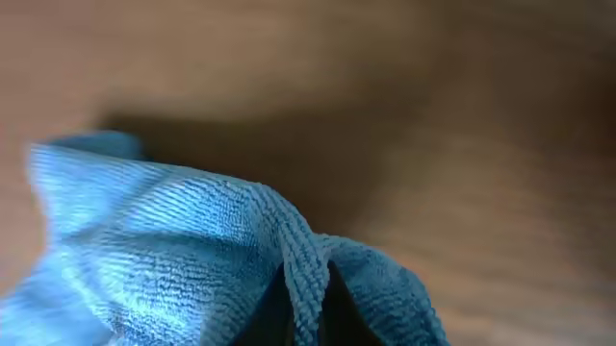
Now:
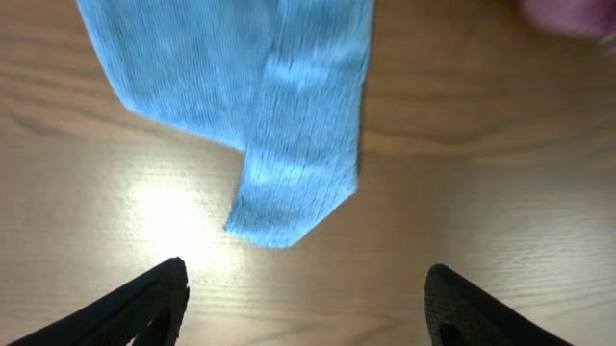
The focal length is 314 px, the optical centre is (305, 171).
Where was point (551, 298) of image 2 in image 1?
out of view
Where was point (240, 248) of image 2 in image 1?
out of view
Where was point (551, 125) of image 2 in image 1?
out of view
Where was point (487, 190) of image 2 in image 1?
out of view
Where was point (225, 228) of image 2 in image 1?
out of view
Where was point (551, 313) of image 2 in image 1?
out of view
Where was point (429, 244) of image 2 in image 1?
out of view
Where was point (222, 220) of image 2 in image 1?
out of view
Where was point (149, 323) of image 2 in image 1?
on the gripper
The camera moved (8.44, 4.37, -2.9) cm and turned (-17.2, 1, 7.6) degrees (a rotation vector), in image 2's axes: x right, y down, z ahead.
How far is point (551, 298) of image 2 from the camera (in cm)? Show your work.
Same point in image 1: out of view, so can't triangulate
Estimated depth ≈ 33.1 cm
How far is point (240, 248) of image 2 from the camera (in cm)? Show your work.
Same point in image 1: out of view, so can't triangulate
Estimated depth ≈ 27.3 cm
